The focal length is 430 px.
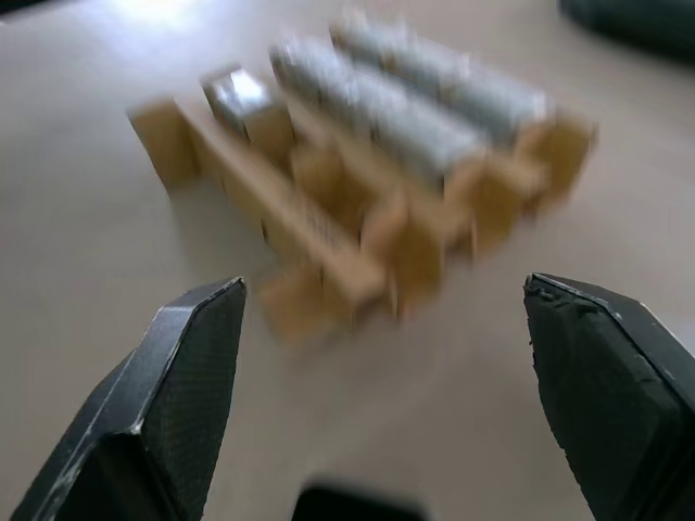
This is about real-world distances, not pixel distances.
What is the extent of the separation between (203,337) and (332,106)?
0.19m

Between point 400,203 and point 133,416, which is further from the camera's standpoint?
point 400,203

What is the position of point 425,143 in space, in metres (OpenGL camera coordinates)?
(0.038, 0.053, -0.196)

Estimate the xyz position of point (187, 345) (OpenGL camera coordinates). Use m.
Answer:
(-0.025, -0.014, -0.069)

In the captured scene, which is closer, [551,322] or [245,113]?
[551,322]

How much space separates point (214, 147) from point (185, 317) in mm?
173

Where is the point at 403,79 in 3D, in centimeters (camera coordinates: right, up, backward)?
(3.5, 10.4, -24.6)

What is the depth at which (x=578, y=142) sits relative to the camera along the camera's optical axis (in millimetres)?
203

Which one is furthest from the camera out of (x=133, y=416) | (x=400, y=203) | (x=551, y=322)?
(x=400, y=203)

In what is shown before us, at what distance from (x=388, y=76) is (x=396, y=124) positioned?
63mm

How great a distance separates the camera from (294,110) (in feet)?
0.81

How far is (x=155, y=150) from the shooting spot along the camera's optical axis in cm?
24.2

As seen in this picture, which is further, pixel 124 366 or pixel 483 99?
pixel 483 99

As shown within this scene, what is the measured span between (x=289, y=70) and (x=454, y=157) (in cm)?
13.1

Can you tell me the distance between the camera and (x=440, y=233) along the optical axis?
0.18 metres

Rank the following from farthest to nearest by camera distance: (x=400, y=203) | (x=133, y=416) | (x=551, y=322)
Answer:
1. (x=400, y=203)
2. (x=551, y=322)
3. (x=133, y=416)

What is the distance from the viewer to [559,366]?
0.273 feet

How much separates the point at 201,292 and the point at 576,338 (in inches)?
2.85

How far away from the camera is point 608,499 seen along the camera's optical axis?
0.223 ft

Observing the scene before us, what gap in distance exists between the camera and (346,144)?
221 millimetres

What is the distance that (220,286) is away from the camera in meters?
0.09

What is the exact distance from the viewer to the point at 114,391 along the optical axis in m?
0.06

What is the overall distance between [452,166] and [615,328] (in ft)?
0.43
